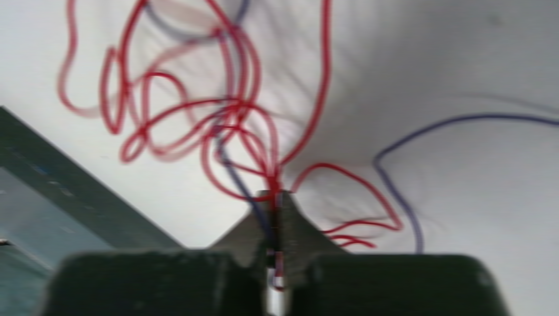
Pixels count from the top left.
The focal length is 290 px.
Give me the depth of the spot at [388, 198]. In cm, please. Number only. 13.8
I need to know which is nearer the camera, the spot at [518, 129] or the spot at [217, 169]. spot at [518, 129]
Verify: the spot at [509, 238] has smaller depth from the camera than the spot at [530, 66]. Nope.
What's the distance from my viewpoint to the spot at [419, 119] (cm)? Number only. 10.8
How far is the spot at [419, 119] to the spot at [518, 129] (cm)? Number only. 3.1
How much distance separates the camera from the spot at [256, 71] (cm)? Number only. 12.1
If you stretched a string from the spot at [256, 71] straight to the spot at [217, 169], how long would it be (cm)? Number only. 7.2
